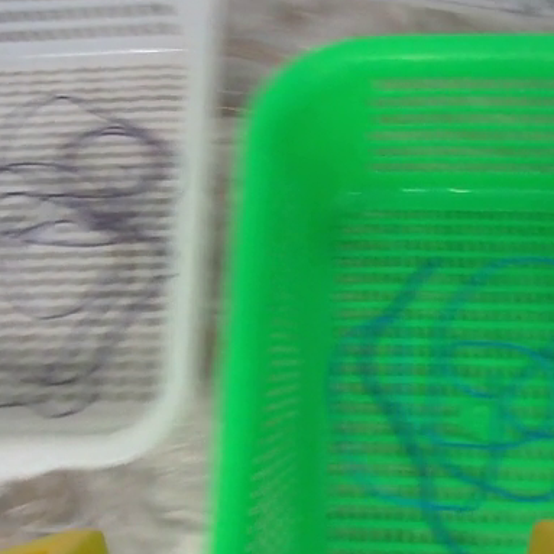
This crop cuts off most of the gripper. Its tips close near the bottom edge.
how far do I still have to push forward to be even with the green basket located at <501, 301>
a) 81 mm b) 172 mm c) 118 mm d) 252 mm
d)
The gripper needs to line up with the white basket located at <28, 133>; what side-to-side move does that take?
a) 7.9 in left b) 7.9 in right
a)
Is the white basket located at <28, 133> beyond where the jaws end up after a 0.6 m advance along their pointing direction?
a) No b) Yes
a)
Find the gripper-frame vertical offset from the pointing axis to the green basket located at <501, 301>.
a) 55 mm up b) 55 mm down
b)
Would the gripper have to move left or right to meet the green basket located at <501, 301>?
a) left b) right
b)
